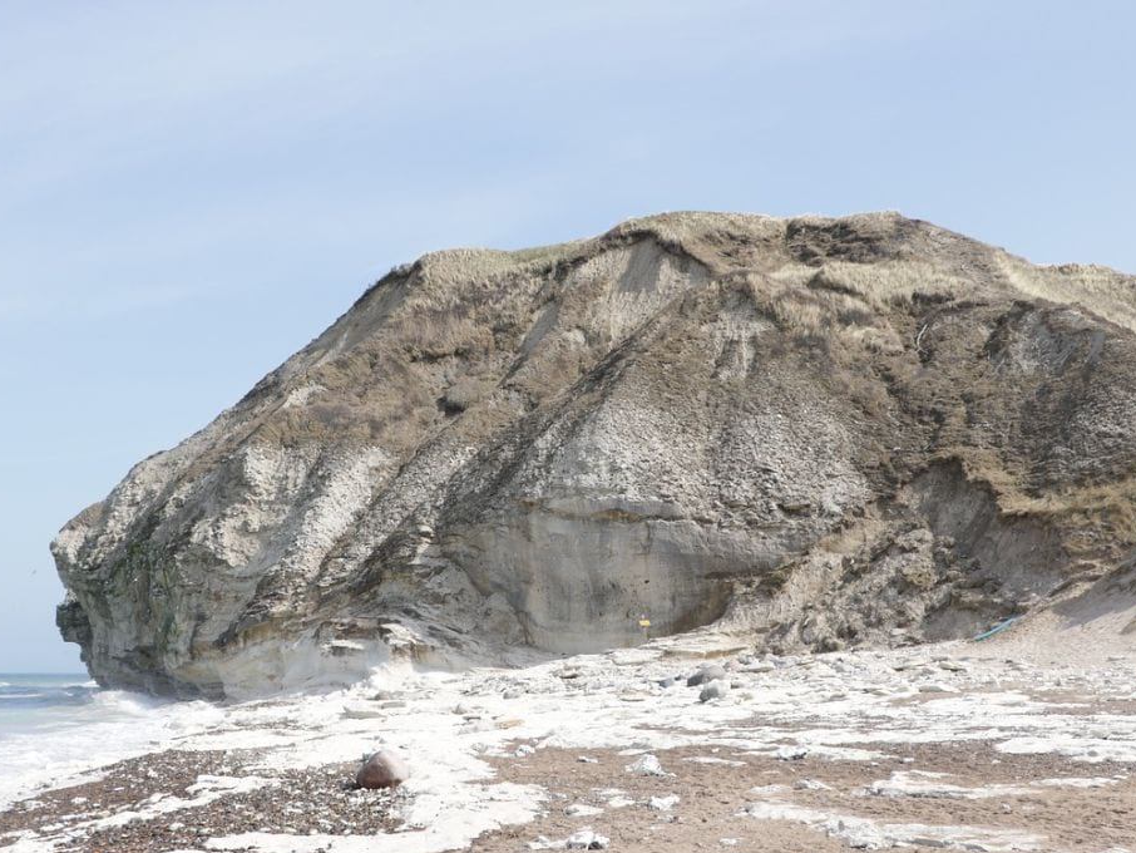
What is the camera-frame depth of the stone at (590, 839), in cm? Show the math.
Opposite edges: (565, 840), (609, 839)
Actual size parallel to the image plane ≈ 29.2 cm
Size in pixels = sqrt((609 - 565)^2 + (840 - 839)^2) = 44 px
Focal length ≈ 1270 px
Depth = focal length * actual size / size in pixels = 1270 * 29.2 / 44 = 842.8 cm
